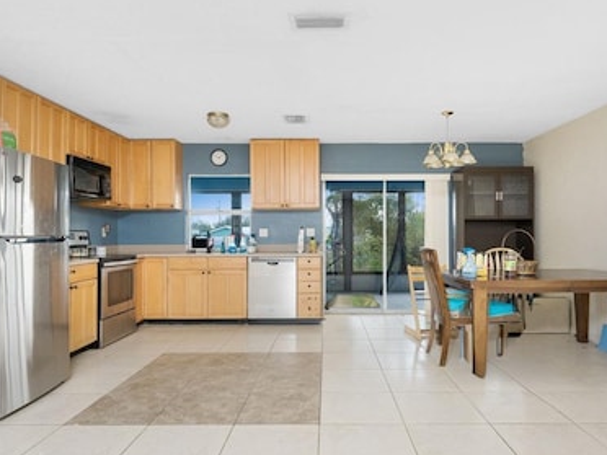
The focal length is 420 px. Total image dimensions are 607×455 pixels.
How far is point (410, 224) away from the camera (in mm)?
6107

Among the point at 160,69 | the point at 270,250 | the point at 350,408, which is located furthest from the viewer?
the point at 270,250

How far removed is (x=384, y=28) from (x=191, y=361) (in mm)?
3203

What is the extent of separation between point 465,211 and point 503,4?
3.55m

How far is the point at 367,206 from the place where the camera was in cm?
614

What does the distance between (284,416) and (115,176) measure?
13.3ft

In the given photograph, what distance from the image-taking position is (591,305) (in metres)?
4.32

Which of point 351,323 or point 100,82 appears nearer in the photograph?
point 100,82

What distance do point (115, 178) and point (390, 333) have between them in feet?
12.9

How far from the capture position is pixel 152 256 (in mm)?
5533

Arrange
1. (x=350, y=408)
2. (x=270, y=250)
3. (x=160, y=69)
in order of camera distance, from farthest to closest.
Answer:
1. (x=270, y=250)
2. (x=160, y=69)
3. (x=350, y=408)

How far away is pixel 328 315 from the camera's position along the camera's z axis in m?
5.84

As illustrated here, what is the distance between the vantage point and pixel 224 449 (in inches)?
89.4

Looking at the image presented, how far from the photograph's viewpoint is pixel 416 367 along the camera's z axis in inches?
141

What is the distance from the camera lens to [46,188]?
10.3 ft

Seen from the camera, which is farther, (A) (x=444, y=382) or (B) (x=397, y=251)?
(B) (x=397, y=251)

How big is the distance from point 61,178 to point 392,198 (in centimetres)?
420

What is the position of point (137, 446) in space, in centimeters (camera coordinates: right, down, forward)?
(-90, 120, 234)

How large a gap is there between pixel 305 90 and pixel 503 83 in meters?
1.75

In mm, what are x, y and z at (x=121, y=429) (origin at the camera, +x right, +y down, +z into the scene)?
(-1072, 1206, 2551)

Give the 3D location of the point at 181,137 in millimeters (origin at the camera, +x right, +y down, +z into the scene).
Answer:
(-1617, -1205, 5801)

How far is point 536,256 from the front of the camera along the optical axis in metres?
5.55
